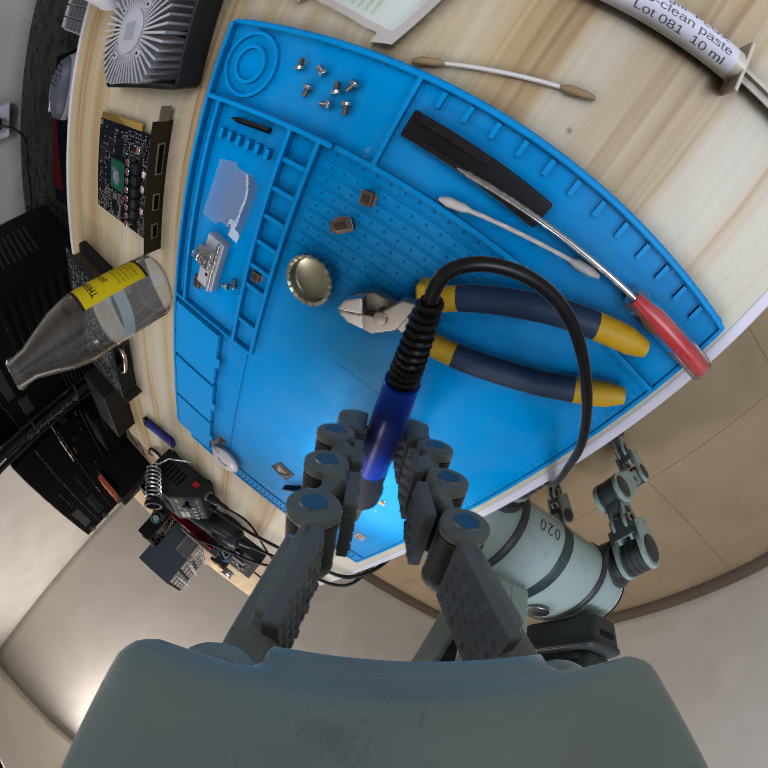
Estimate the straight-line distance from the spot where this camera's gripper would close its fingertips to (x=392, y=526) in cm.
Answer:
20.0

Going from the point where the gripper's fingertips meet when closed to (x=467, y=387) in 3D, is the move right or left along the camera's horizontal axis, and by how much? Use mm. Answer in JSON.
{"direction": "right", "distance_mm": 48}

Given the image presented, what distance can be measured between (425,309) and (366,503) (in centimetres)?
13.3

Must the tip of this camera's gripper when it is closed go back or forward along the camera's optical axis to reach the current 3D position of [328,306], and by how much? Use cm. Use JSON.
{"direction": "forward", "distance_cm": 5.3}

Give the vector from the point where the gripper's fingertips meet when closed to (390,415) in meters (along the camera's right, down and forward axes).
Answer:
(0.004, -0.018, -0.017)

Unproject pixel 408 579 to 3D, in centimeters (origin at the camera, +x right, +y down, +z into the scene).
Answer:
(17.6, 140.4, 224.2)

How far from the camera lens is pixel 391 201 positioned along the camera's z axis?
5.83 inches

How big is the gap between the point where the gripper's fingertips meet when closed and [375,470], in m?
0.019

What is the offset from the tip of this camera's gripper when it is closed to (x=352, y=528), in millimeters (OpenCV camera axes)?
(-8, 12, -50)

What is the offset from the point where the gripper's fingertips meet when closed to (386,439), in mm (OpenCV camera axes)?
(2, -7, -6)

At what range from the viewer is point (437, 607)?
2.401 meters

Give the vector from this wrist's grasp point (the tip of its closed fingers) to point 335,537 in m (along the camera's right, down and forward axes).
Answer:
(-0.012, 0.012, -0.058)

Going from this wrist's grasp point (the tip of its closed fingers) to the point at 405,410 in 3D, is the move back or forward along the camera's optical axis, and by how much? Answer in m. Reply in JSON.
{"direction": "back", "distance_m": 0.019}

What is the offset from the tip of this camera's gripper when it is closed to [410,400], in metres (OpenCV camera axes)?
(0.011, -0.024, -0.023)

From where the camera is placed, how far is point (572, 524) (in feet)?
4.139

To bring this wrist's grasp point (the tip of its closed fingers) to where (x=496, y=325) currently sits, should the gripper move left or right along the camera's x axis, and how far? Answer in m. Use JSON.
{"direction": "right", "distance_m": 0.056}

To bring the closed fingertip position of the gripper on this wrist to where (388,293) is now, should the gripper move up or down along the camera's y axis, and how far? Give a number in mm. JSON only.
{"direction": "up", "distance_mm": 77}

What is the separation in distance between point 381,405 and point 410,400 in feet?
0.039

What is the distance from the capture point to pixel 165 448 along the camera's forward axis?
1.736 feet
